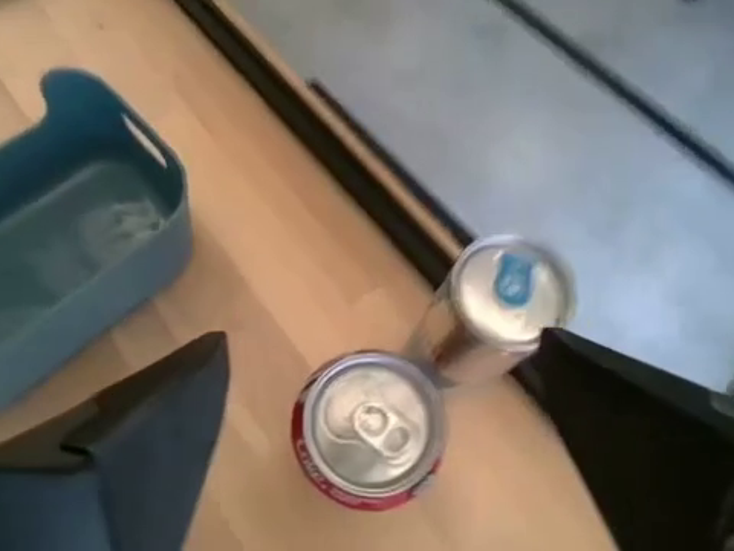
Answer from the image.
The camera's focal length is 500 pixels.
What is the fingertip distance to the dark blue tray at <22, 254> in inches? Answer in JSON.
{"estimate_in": 13.2}

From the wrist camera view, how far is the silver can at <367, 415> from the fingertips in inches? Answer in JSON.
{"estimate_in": 3.7}

